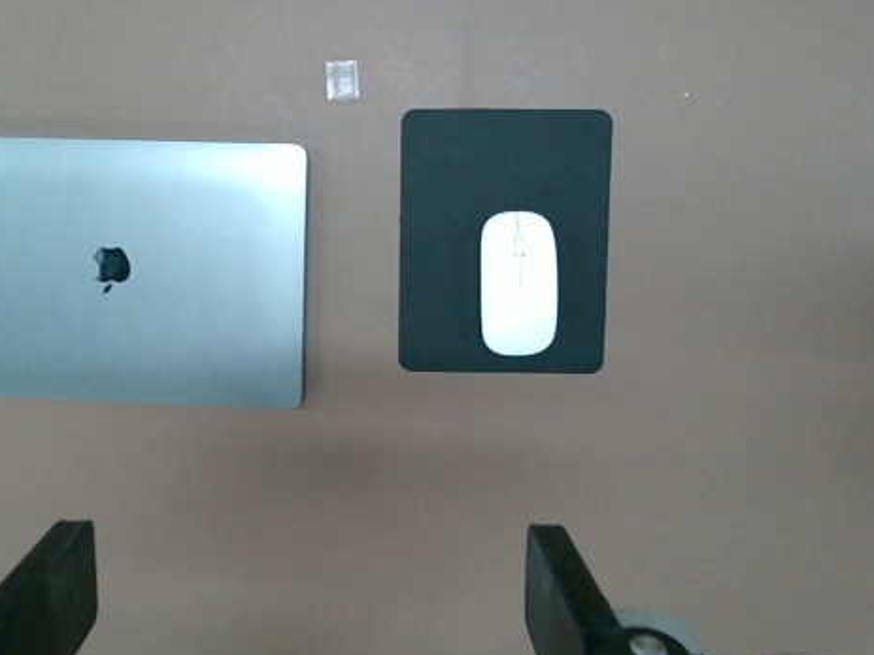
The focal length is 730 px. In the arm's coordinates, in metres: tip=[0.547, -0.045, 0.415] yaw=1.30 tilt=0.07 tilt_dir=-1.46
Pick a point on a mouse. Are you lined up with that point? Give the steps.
Mouse: pixel (518, 251)
Spot straight below the gripper: (379, 283)
Gap right in the image ~ 0.108 m
Gap up in the image ~ 0.024 m
Image right, in the arm's axes = (cos(yaw), sin(yaw)) = (cos(1.30), sin(1.30)) = (0.267, 0.964)
Image up, in the arm's axes = (-sin(yaw), cos(yaw)) = (-0.964, 0.267)
Move = gap right * image right + gap up * image up = 0.108 * (0.267, 0.964) + 0.024 * (-0.964, 0.267) = (0.006, 0.111) m
Goal = tip + move = (0.547, -0.045) + (0.006, 0.111) = (0.553, 0.066) m
Length of the move = sqrt(0.006**2 + 0.111**2) = 0.111 m
Lined up (within 0.02 m)? 0.111 >= 0.02, so no
